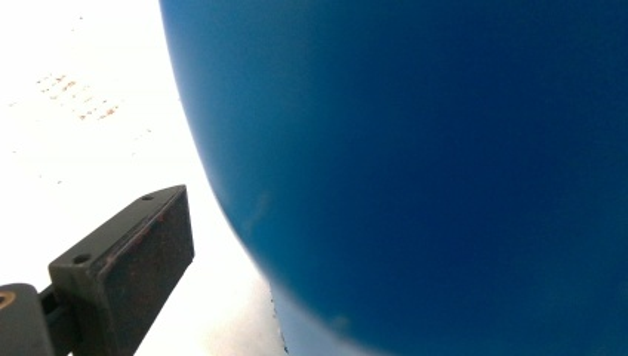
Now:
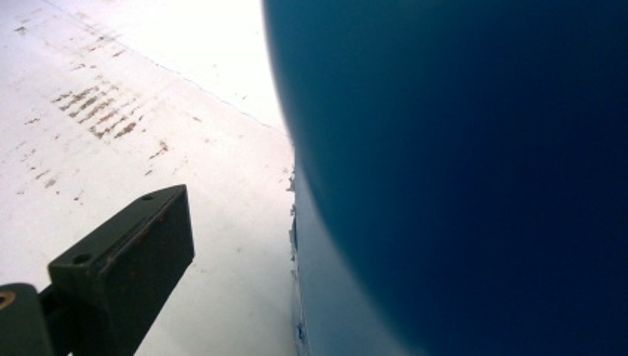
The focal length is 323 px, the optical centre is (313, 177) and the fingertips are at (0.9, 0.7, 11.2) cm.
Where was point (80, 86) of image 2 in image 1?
[61, 68]
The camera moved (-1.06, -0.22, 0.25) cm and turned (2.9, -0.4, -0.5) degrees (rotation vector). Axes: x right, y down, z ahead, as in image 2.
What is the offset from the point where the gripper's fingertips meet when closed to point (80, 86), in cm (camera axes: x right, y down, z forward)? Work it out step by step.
Match in image 1: (61, 68)
Lens distortion: small
With the camera's turn undone = (61, 68) rotated by (-2.9, 0.4, 0.5) degrees = (69, 84)
Shift in x = 69 - 80 = -11 px
Pixels from centre = 69 - 313 = -244 px
Depth = (focal length · move right - pixels from centre · move ahead) / shift = (323 · (-1.06) - (-244) · 0.25) / (-11) = (-342.38 - (-61)) / (-11) = -281.38 / (-11) = 25.6 cm
Right of the camera ≈ -18.7 cm
Down from the camera ≈ -7.2 cm
From the fingertips = (right, down, depth) - fingertips = (-18.7, -7.2, 25.6) - (0.9, 0.7, 11.2) = (-19.6, -7.9, 14.4) cm
Would closing now pinch that exact spot? no
